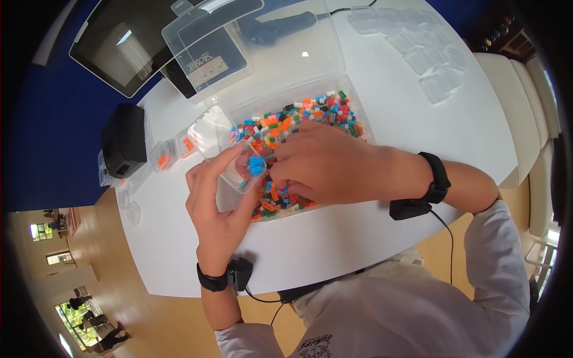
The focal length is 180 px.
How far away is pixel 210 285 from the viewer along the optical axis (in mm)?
238

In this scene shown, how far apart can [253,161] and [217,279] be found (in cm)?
19.4

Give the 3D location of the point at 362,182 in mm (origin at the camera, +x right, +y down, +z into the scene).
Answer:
(77, 3, 176)

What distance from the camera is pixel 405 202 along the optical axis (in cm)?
20.2

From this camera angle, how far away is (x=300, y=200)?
279 mm

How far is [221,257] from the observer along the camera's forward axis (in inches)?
9.16

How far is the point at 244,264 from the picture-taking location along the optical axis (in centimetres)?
28.0

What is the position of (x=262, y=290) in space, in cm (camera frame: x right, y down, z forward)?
(-4.7, 21.8, 30.8)

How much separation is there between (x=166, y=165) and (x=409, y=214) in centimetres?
45.0

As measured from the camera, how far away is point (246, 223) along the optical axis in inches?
9.10

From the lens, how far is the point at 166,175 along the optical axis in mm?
363

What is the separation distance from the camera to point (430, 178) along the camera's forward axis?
0.161 meters

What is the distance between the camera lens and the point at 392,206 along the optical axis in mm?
221

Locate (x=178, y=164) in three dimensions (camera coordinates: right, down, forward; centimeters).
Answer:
(-24.0, -3.3, 35.3)
